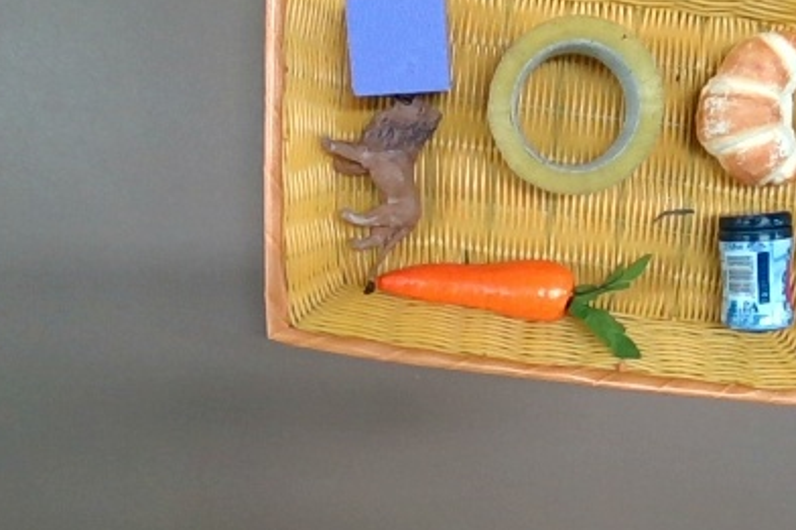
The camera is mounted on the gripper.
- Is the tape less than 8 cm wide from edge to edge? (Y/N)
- N
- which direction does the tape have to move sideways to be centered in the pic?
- left
